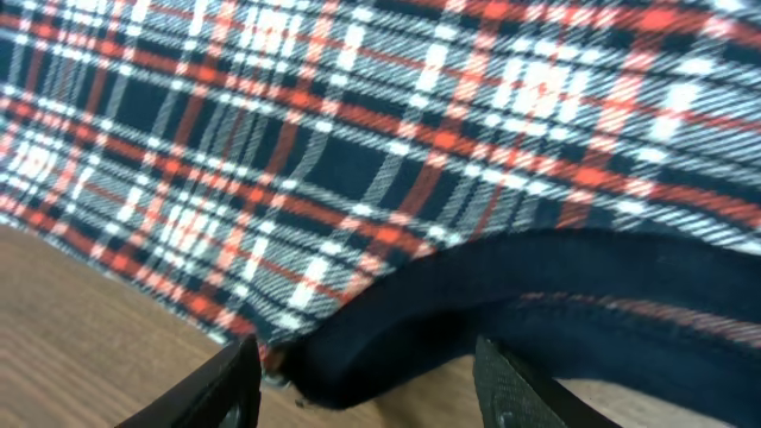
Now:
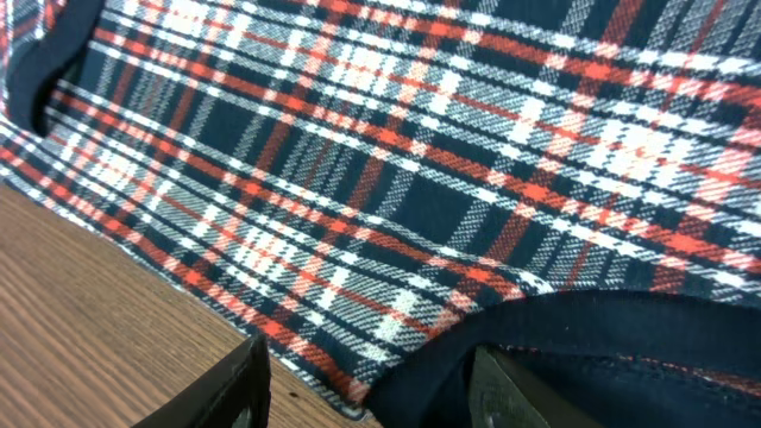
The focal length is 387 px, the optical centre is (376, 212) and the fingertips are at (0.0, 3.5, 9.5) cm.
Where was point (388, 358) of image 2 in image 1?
[301, 326]
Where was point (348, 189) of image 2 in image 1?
[265, 157]
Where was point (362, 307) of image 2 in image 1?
[277, 276]
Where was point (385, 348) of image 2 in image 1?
[298, 317]
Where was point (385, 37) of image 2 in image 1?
out of view
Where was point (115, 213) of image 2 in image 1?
[38, 206]
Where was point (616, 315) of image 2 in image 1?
[524, 257]
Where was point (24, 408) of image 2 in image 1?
out of view
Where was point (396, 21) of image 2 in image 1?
out of view
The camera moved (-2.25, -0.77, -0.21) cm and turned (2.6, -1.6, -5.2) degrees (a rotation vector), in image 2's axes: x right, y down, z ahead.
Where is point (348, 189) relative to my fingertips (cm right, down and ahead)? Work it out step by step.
Match in image 1: (265, 157)
Lens distortion: small
With the camera's turn undone = (265, 157) rotated by (-2.6, 1.6, 5.2) degrees = (282, 166)
Disparity in x = 282 − 348 = -66 px
Pixels from centre = 282 − 376 = -94 px
Depth = (focal length × move right − pixels from centre × move ahead) ÷ disparity = (387 × (-2.25) − (-94) × (-0.21)) ÷ (-66) = (-870.75 − 19.74) ÷ (-66) = -890.49 ÷ (-66) = 13.5 cm
Right of the camera = (x − centre x) × depth ÷ focal length = (348 − 376) × 13.5 ÷ 387 = -1.0 cm
Down from the camera = (y − centre y) × depth ÷ focal length = (189 − 212) × 13.5 ÷ 387 = -0.8 cm
Offset = (right, down, depth) − fingertips = (-1.0, -0.8, 13.5) − (0.0, 3.5, 9.5) = (-1.0, -4.3, 4.0) cm
Would closing now pinch that exact spot? no
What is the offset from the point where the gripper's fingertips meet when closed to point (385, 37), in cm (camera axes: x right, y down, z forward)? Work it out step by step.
Match in image 1: out of view, so can't triangulate
Estimated depth ≈ 13.3 cm
Right of the camera = (x − centre x) × depth ÷ focal length = (385 − 376) × 13.3 ÷ 387 = 0.3 cm
Down from the camera = (y − centre y) × depth ÷ focal length = (37 − 212) × 13.3 ÷ 387 = -6.0 cm
Offset = (right, down, depth) − fingertips = (0.3, -6.0, 13.3) − (0.0, 3.5, 9.5) = (0.3, -9.5, 3.8) cm
Would closing now pinch that exact spot? no
